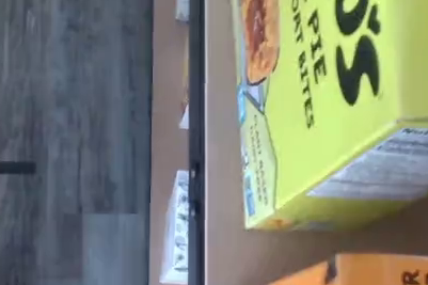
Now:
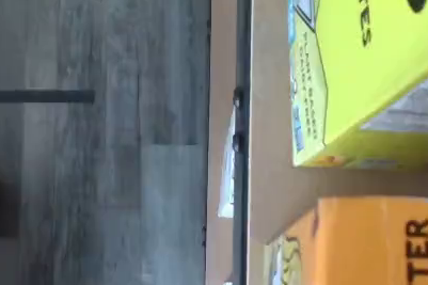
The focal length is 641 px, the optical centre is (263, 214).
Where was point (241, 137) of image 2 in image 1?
[197, 203]
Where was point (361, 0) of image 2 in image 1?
[304, 92]
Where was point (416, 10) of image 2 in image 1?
[350, 103]
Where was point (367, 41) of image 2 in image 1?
[311, 124]
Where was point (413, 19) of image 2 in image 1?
[348, 110]
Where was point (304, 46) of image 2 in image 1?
[254, 125]
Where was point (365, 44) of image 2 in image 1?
[309, 126]
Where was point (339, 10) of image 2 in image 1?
[286, 98]
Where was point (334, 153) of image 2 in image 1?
[282, 217]
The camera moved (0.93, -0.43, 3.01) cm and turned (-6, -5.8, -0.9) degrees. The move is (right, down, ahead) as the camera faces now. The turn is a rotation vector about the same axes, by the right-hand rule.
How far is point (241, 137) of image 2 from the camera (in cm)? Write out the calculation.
In image 1: (197, 203)
Lens distortion: small
Without the rotation = (197, 203) rotated by (6, 5.8, 0.9) degrees = (263, 135)
Parallax in x = 263 - 241 = 22 px
Pixels from centre = 263 - 263 = 0 px
Depth = (focal length × move right - pixels from centre × move ahead) / parallax = (641 × 0.93 - 0 × 3.01) / 22 = (596.13 - 0) / 22 = 596.13 / 22 = 27.1 cm
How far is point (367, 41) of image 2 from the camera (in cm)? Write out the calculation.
In image 1: (311, 124)
Lens distortion: small
Without the rotation = (311, 124) rotated by (6, 5.8, 0.9) degrees = (381, 54)
Parallax in x = 381 - 367 = 14 px
Pixels from centre = 381 - 263 = 118 px
Depth = (focal length × move right - pixels from centre × move ahead) / parallax = (641 × 0.93 - 118 × 3.01) / 14 = (596.13 - 355.18) / 14 = 240.95 / 14 = 17.2 cm
